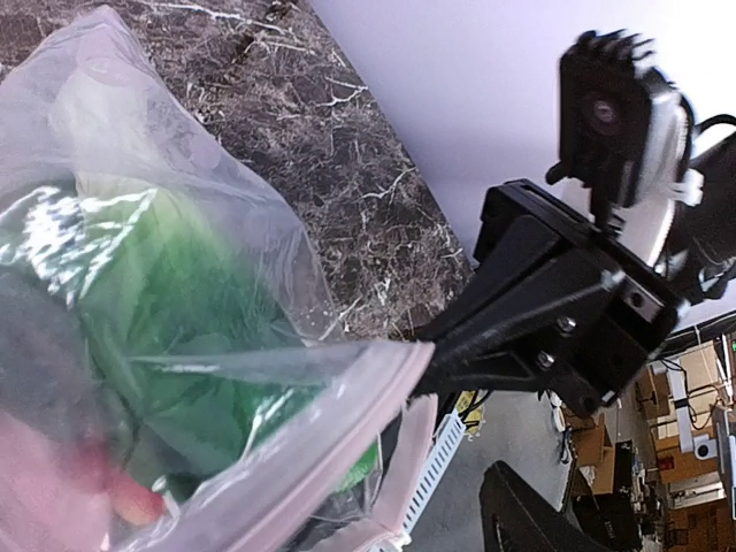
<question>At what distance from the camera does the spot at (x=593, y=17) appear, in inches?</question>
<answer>The camera's distance to the spot at (x=593, y=17) comes out to 18.9 in.</answer>
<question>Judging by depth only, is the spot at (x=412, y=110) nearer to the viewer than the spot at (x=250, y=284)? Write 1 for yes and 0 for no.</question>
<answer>0</answer>
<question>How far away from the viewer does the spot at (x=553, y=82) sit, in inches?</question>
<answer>In camera coordinates, the spot at (x=553, y=82) has a depth of 22.2 in.</answer>
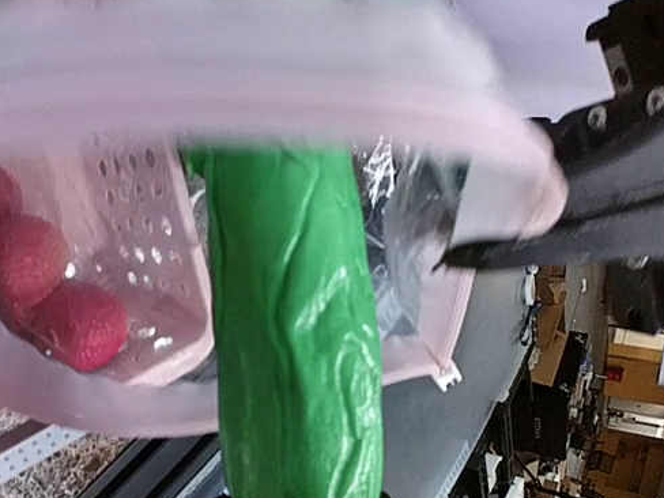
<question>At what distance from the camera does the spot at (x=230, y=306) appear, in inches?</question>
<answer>The camera's distance to the spot at (x=230, y=306) comes out to 2.9 in.</answer>
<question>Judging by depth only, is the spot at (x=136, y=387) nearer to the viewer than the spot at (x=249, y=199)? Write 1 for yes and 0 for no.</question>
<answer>0</answer>
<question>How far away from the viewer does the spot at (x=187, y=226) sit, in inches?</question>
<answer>In camera coordinates, the spot at (x=187, y=226) has a depth of 7.1 in.</answer>
